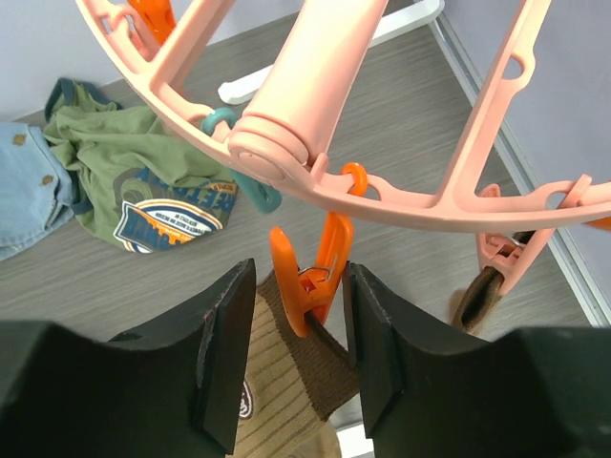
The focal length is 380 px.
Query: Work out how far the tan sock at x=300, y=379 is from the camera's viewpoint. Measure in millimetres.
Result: 165
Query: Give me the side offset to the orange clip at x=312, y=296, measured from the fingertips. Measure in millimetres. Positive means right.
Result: +5
